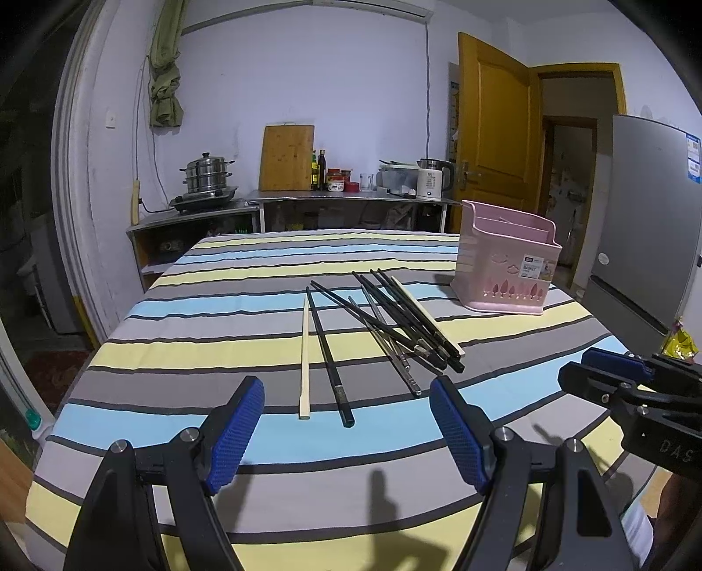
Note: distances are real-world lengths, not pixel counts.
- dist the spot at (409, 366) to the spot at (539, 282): 25.3 centimetres
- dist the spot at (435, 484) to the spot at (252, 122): 185.0 centimetres
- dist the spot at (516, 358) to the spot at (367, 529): 23.5 centimetres
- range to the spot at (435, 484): 14.5 centimetres
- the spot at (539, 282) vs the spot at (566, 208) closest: the spot at (539, 282)
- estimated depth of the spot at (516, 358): 25.6 centimetres
